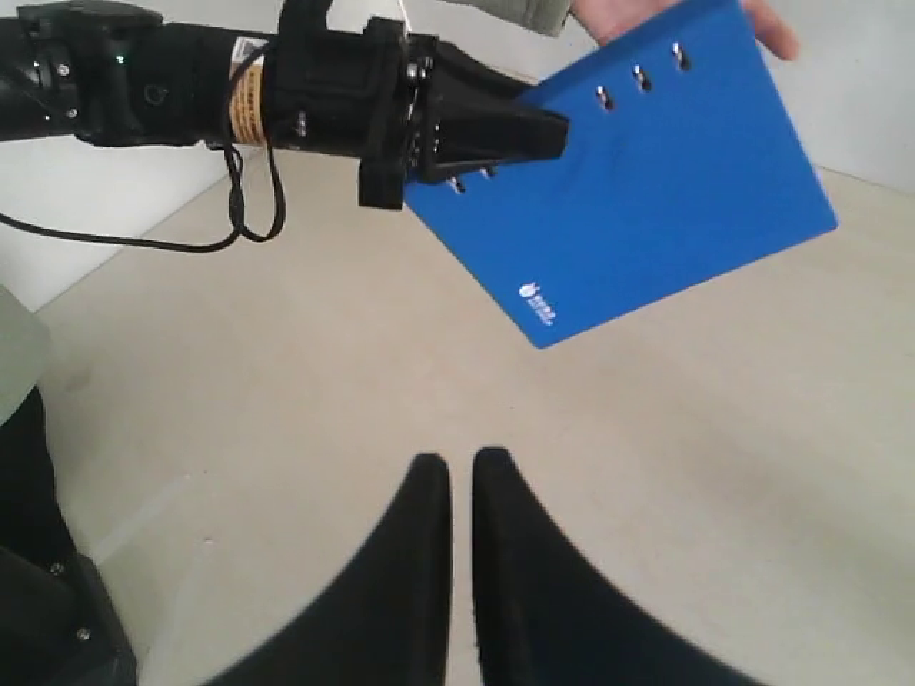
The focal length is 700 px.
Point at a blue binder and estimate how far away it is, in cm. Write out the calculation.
Location: (684, 182)
Edge pixels: (451, 251), (782, 104)
Span in pixels = sqrt((782 - 451)**2 + (251 - 104)**2) = 362 px
Actual span ~ 17.2 cm
Depth = focal length * actual span / span in pixels = 700 * 17.2 / 362 = 33.3 cm
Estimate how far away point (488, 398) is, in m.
0.595
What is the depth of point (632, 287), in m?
0.392
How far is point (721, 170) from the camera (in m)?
0.337
